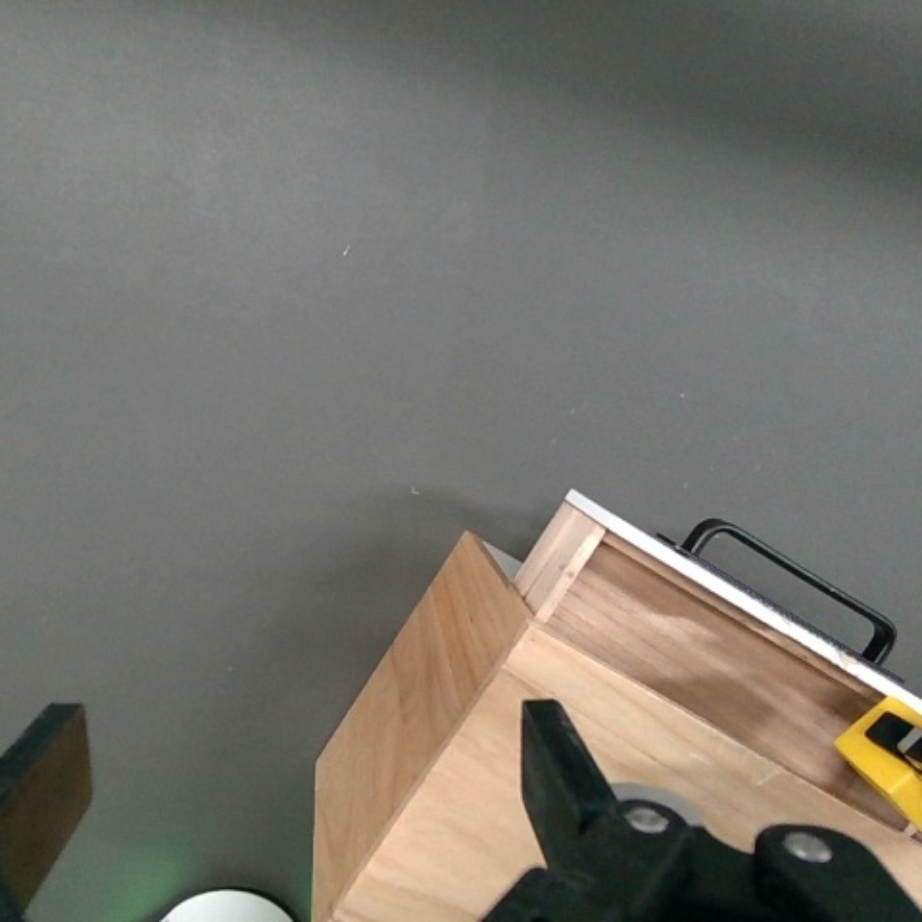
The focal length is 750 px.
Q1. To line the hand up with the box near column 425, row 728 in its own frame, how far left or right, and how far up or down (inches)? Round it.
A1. 2 in right and 5 in down

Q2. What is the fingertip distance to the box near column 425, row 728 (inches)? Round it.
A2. about 14 in

